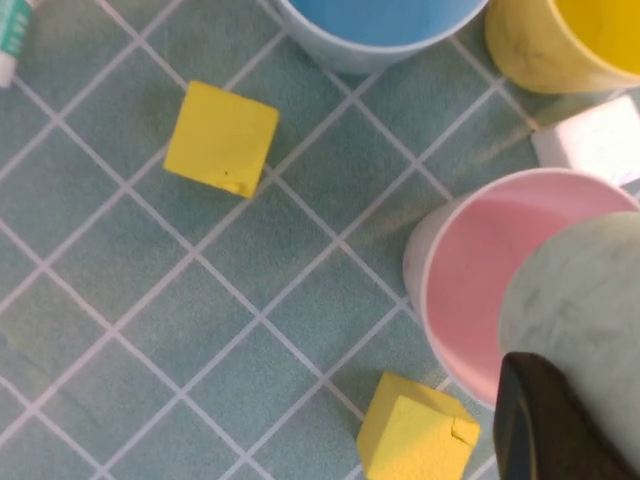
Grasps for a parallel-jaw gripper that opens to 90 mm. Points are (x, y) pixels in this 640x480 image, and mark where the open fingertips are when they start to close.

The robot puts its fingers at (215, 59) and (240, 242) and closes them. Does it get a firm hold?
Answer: No

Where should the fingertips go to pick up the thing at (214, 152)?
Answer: [[142, 104], [313, 188]]

